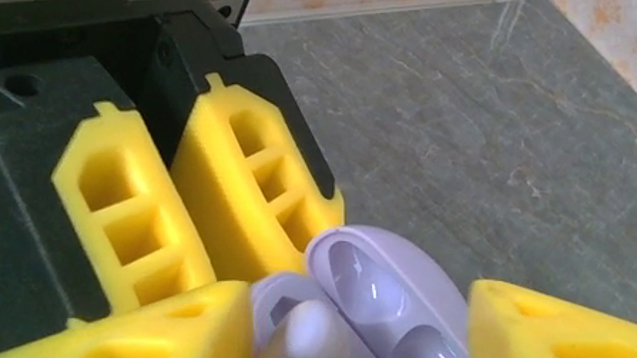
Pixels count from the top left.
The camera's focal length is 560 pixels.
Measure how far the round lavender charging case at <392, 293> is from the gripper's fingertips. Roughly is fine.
~2 centimeters

